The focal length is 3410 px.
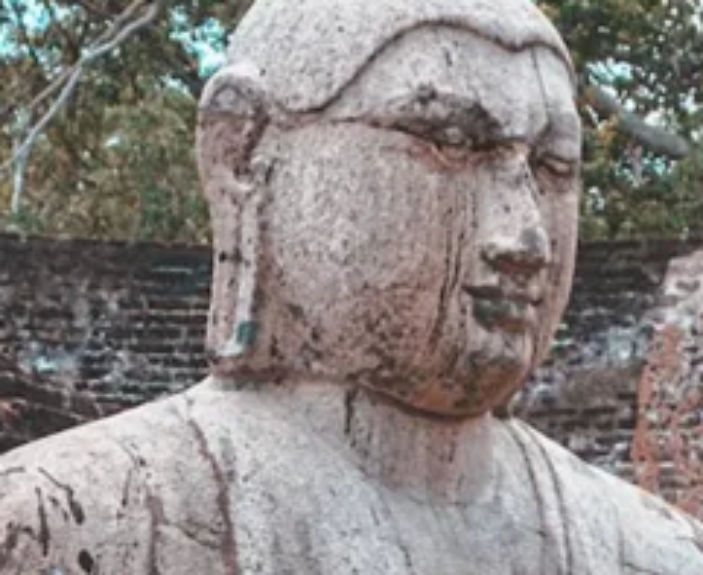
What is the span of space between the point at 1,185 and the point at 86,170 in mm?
482

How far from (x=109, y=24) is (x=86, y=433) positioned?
14087 mm

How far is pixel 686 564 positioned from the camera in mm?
3563

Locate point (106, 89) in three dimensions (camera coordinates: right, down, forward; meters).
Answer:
(-1.22, -0.99, 16.93)

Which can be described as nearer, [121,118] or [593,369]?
[593,369]

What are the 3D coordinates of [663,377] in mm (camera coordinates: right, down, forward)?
(1152, 333, 12612)

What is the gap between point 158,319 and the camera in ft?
42.1

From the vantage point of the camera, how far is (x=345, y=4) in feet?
11.1

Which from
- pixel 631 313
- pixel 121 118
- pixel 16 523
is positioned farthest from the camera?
pixel 121 118

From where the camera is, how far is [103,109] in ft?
55.8

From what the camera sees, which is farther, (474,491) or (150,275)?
(150,275)

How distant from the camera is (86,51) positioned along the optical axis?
17204 mm

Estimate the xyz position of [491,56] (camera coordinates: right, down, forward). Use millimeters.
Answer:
(139, -229, 3386)

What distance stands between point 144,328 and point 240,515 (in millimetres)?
9635

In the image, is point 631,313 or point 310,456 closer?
point 310,456

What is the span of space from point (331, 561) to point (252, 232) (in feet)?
1.14

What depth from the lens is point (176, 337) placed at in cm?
1277

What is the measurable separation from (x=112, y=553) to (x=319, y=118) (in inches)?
19.4

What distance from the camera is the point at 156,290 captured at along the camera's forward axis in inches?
506

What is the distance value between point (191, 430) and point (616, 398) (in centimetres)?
947

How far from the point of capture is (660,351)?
1262 cm

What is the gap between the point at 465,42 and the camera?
11.1 ft

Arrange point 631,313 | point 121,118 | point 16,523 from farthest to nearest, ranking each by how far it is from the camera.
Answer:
point 121,118 → point 631,313 → point 16,523
